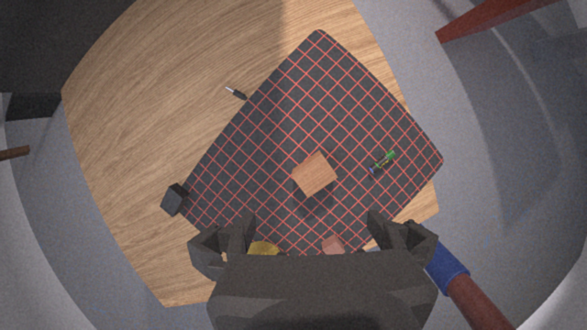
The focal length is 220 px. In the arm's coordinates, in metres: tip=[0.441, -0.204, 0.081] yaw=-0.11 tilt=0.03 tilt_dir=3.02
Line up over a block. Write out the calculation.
Block: pixel (314, 174)
Going straight down, the gripper lands at: (307, 170)
Gap right in the image: about 0.009 m
Gap up in the image: about -0.007 m
Image right, in the arm's axes = (cos(yaw), sin(yaw)) = (cos(-0.11), sin(-0.11)) = (0.994, -0.110)
Image up, in the arm's axes = (-sin(yaw), cos(yaw)) = (0.110, 0.994)
Move = gap right * image right + gap up * image up = 0.009 * (0.994, -0.110) + (-0.007) * (0.110, 0.994) = (0.008, -0.008) m
Target = tip + move = (0.441, -0.204) + (0.008, -0.008) = (0.449, -0.212) m
Length of the move = sqrt(0.008^2 + (-0.008)^2) = 0.011 m
Lined up to begin with (within 0.02 m)? 0.011 < 0.02, so yes
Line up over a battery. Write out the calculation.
Battery: pixel (382, 161)
Going straight down, the gripper lands at: (307, 170)
Gap right in the image: about 0.123 m
Gap up in the image: about 0.007 m
Image right, in the arm's axes = (cos(yaw), sin(yaw)) = (cos(-0.11), sin(-0.11)) = (0.994, -0.110)
Image up, in the arm's axes = (-sin(yaw), cos(yaw)) = (0.110, 0.994)
Move = gap right * image right + gap up * image up = 0.123 * (0.994, -0.110) + 0.007 * (0.110, 0.994) = (0.123, -0.007) m
Target = tip + move = (0.441, -0.204) + (0.123, -0.007) = (0.564, -0.211) m
Length of the move = sqrt(0.123^2 + (-0.007)^2) = 0.123 m
Lined up to begin with (within 0.02 m)? 0.123 >= 0.02, so no
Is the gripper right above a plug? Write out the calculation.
Plug: pixel (238, 93)
Going straight down, the gripper lands at: (307, 170)
Gap right in the image: about -0.112 m
Gap up in the image: about 0.117 m
Image right, in the arm's axes = (cos(yaw), sin(yaw)) = (cos(-0.11), sin(-0.11)) = (0.994, -0.110)
Image up, in the arm's axes = (-sin(yaw), cos(yaw)) = (0.110, 0.994)
Move = gap right * image right + gap up * image up = -0.112 * (0.994, -0.110) + 0.117 * (0.110, 0.994) = (-0.098, 0.129) m
Target = tip + move = (0.441, -0.204) + (-0.098, 0.129) = (0.343, -0.075) m
Length of the move = sqrt((-0.098)^2 + 0.129^2) = 0.162 m
Lined up (within 0.02 m)? 0.162 >= 0.02, so no
